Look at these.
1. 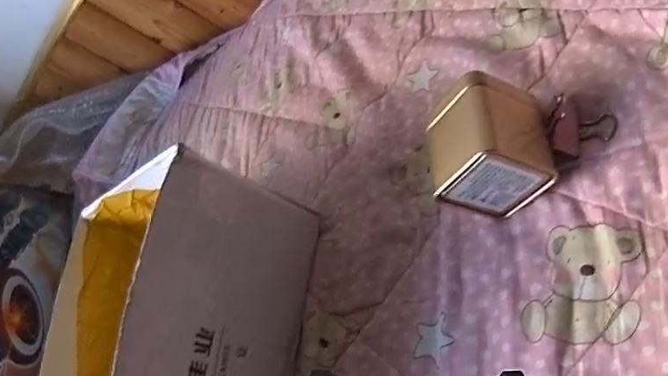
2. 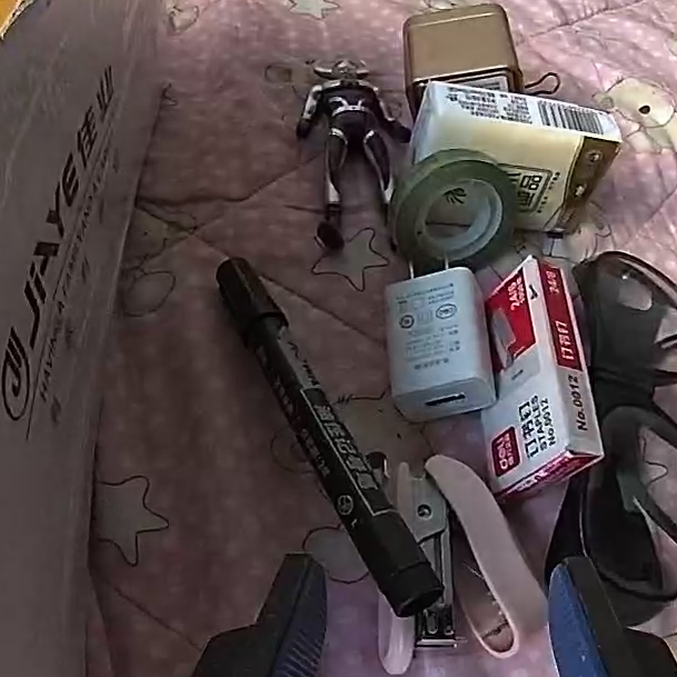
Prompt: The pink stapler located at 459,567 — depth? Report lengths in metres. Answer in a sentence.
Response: The camera sees the pink stapler located at 459,567 at a depth of 0.198 meters.

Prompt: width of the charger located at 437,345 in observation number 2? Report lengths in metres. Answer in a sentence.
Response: Width-wise, the charger located at 437,345 in observation number 2 comes in at 0.032 meters.

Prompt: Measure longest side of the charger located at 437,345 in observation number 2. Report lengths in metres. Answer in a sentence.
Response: The actual length of the charger located at 437,345 in observation number 2 is close to 0.047 meters.

